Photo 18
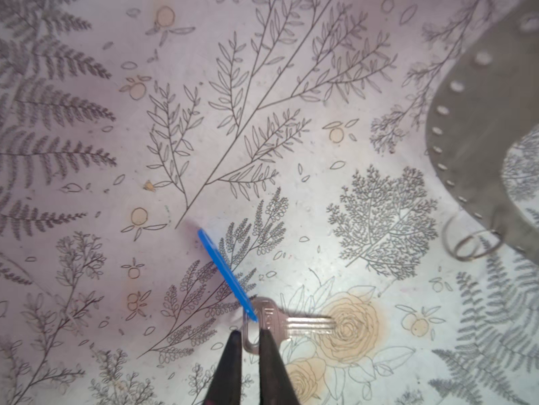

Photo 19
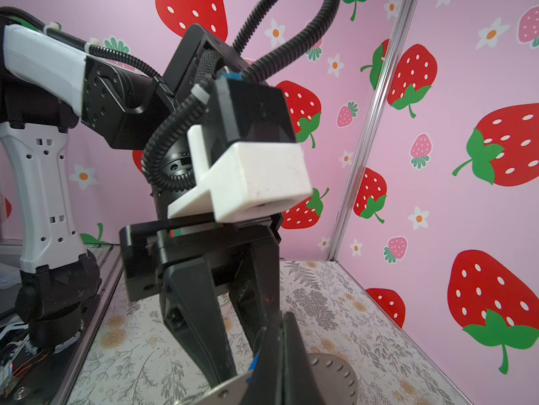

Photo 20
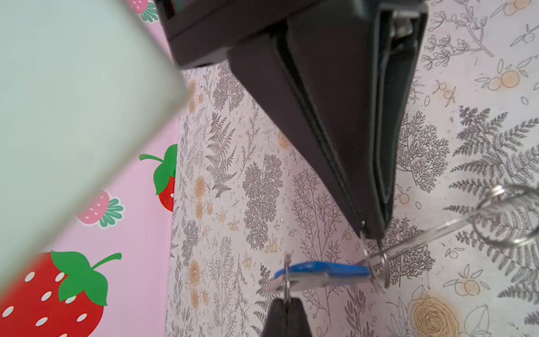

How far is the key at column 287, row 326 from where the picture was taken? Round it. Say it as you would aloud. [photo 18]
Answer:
Twelve centimetres
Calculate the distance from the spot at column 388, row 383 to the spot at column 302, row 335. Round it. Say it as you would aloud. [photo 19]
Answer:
Nineteen centimetres
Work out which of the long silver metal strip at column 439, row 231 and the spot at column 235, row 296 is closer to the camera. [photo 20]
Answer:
The long silver metal strip at column 439, row 231
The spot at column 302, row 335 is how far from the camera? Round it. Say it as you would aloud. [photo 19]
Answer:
Fifty-four centimetres
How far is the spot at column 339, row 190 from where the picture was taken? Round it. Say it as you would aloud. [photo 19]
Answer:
Eighty-eight centimetres
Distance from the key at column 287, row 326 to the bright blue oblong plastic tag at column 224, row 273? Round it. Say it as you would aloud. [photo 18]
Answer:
Five centimetres
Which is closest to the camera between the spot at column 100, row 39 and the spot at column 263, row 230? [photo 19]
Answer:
The spot at column 263, row 230
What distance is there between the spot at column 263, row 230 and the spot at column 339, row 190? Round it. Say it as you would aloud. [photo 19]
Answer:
Seventy-eight centimetres
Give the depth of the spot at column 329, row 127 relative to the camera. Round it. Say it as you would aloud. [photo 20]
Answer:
Eight centimetres
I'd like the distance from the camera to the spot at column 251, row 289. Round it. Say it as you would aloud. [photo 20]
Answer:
Forty centimetres
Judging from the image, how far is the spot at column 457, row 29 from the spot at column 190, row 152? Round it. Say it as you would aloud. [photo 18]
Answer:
Fifteen centimetres
